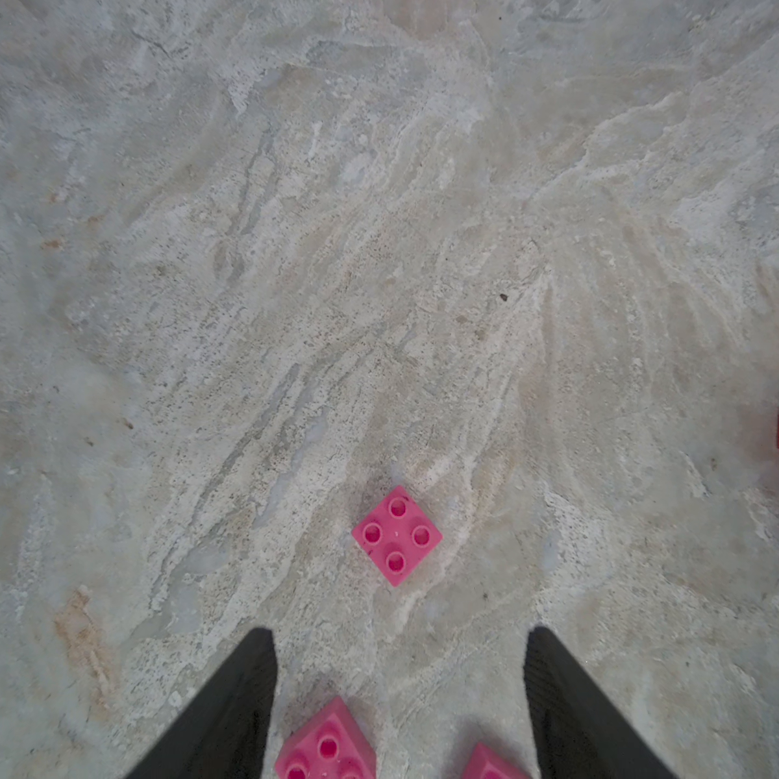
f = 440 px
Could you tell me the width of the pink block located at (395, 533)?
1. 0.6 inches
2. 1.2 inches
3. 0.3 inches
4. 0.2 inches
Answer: 2.
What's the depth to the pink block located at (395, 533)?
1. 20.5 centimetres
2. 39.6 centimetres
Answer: 1.
